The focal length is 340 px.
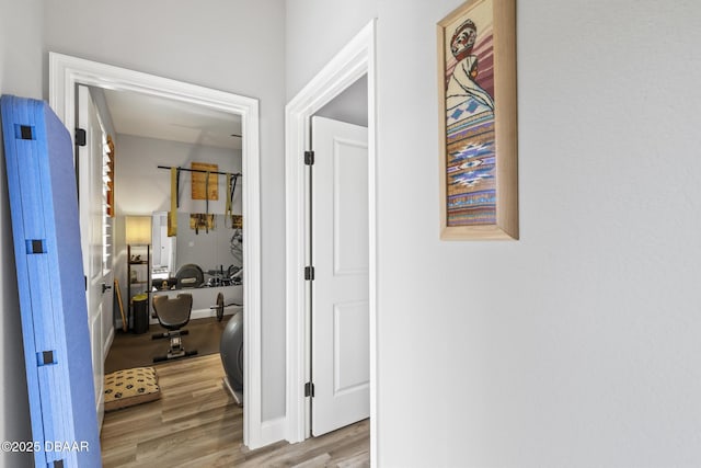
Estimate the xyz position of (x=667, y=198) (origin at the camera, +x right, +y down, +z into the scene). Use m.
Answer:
(0.55, -0.06, 0.58)

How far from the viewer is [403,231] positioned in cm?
121

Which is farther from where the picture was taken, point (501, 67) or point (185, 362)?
point (185, 362)

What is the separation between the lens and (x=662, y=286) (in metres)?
0.59

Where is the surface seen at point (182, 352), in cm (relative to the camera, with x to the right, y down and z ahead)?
(-195, 137, 390)

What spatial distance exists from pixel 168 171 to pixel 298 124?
13.3 feet

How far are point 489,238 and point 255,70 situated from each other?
1944 mm

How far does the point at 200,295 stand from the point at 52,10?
4.59 m

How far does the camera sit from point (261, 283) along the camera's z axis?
7.14ft

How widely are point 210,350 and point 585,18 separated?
14.6 feet

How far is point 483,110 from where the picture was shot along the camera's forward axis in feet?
2.92

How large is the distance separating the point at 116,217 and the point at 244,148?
3902mm

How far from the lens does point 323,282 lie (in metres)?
2.29

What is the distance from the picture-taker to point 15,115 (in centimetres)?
111

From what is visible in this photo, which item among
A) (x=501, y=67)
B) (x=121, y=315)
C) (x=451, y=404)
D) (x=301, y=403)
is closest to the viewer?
(x=501, y=67)

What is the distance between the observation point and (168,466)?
1.97 meters

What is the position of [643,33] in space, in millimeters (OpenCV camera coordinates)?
(531, -363, 608)

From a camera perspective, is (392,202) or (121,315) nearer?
(392,202)

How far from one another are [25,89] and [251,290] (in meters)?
1.41

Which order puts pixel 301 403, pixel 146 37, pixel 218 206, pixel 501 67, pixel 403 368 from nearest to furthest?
1. pixel 501 67
2. pixel 403 368
3. pixel 146 37
4. pixel 301 403
5. pixel 218 206

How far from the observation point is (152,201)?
5305mm

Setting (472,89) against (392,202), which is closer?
(472,89)

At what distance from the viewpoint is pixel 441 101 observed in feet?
3.34
